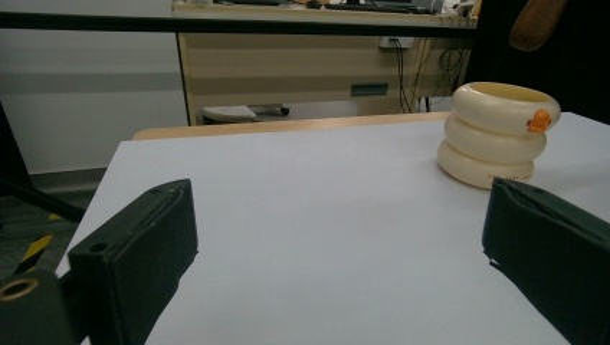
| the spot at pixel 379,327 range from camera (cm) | 19.4 |
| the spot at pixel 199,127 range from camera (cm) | 51.2 |
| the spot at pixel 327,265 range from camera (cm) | 23.7 |
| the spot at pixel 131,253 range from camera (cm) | 6.2 |
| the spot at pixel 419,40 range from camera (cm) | 155.2 |
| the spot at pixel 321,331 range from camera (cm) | 18.9 |
